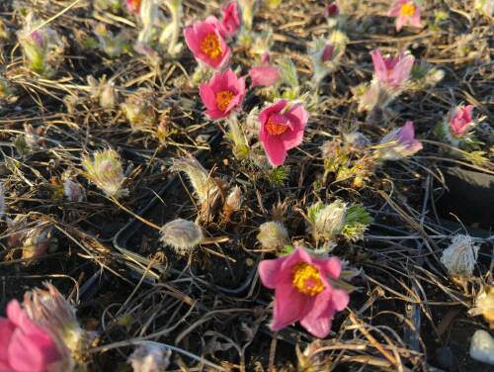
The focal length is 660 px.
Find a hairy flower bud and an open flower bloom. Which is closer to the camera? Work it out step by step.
Hairy flower bud: at (106, 172), depth: about 52.4 cm
Open flower bloom: at (303, 291), depth: about 44.2 cm
Depths: 44.2 < 52.4
Closer: open flower bloom
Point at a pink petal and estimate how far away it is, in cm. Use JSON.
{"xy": [288, 306], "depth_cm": 43.9}
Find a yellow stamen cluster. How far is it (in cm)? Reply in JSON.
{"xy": [307, 279], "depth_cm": 44.3}
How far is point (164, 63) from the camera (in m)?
0.719
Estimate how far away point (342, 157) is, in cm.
56.9
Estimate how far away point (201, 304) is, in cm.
47.7
